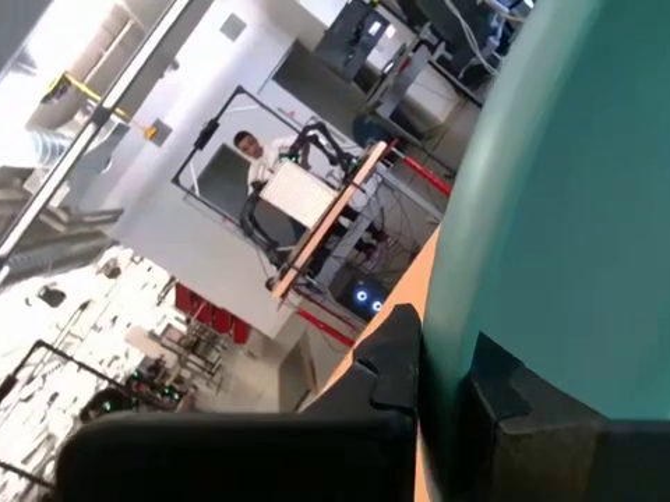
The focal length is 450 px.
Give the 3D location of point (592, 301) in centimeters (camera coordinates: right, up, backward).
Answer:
(8.3, -1.6, -13.9)

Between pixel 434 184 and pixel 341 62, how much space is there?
1.09 meters

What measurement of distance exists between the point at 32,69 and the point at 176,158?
8.088ft

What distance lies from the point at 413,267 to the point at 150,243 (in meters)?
4.77

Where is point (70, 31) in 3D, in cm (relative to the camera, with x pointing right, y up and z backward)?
(-157.7, 131.6, -282.8)

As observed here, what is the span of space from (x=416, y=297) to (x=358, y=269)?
197.6 cm

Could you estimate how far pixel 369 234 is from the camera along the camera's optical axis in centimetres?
342.7

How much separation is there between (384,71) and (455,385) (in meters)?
3.38

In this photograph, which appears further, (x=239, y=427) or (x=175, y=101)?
(x=175, y=101)

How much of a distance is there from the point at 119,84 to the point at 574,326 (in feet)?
12.27

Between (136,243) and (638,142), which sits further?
(136,243)

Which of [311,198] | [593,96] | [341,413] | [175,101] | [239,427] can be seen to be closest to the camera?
[239,427]

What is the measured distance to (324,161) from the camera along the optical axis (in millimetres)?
3373

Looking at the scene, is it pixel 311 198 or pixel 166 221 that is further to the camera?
pixel 166 221

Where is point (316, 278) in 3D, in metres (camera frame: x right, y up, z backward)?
(-0.125, -0.191, -3.186)

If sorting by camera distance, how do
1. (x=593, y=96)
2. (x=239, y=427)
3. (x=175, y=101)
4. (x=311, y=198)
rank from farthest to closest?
(x=175, y=101) > (x=311, y=198) > (x=593, y=96) > (x=239, y=427)

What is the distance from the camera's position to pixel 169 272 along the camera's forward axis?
543.6cm

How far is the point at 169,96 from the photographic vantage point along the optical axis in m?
5.05

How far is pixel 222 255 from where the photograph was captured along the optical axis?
17.814 feet

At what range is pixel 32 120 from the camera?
349.7 cm

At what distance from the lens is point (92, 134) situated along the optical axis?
3.32 meters

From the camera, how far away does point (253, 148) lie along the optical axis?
3.40 metres

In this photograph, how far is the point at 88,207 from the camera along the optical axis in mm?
5142
